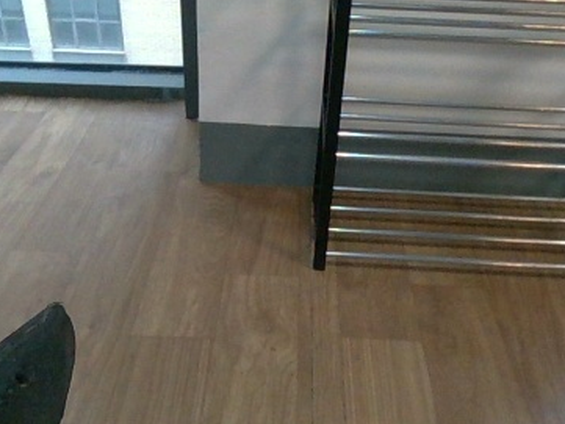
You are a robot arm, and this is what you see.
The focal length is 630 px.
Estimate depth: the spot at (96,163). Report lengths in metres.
1.123 m.
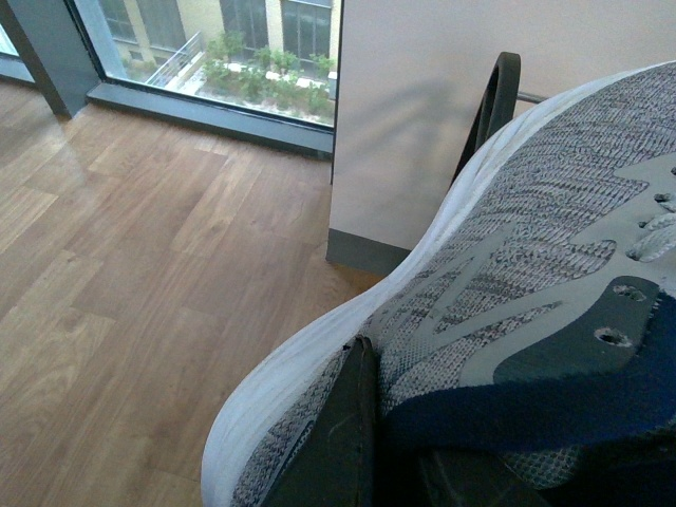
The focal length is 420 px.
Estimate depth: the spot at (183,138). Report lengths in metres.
1.150 m.
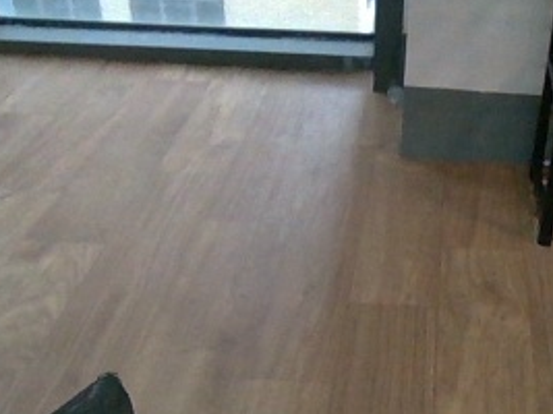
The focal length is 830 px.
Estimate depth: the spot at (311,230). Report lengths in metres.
1.074 m.
